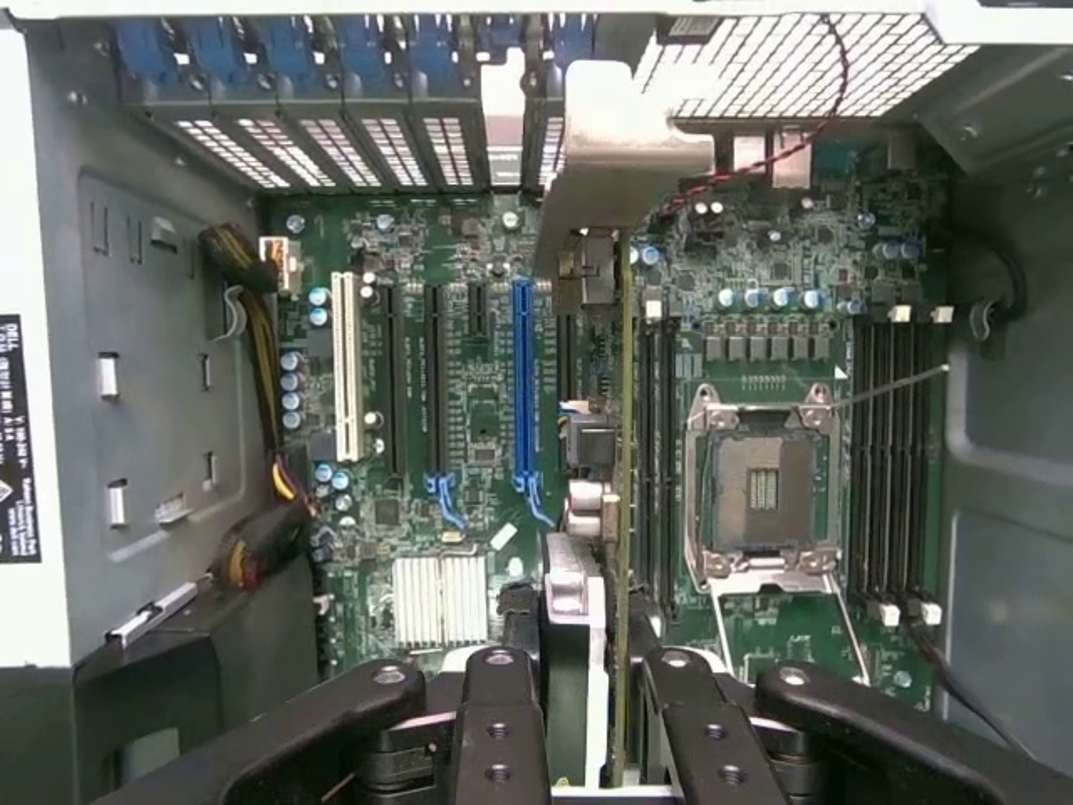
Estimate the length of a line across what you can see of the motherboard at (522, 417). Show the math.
True span ≈ 31.7 cm
Opposite edges: (285, 412), (941, 426)
Span in pixels = √((941 - 285)² + (426 - 412)²) = 656 px
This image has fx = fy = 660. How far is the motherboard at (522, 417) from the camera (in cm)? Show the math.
Depth = focal length · true span / span in pixels = 660 · 31.7 / 656 = 31.9 cm
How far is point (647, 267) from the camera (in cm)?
31.3
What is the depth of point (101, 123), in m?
0.19
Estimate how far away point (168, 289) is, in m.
0.23
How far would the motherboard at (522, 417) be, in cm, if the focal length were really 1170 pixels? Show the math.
Depth = focal length · true span / span in pixels = 1170 · 31.7 / 656 = 56.5 cm
